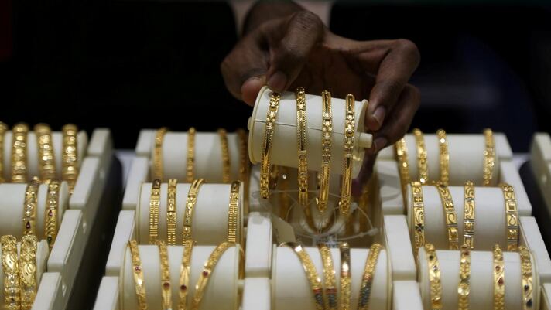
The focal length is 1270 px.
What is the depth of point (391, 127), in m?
0.747
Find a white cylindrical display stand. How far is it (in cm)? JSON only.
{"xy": [314, 131], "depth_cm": 70.6}
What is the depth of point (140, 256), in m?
0.688
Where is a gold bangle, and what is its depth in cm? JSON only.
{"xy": [347, 155], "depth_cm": 70.8}
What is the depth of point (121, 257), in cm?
70.1
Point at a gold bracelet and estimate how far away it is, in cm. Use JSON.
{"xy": [325, 155], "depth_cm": 70.9}
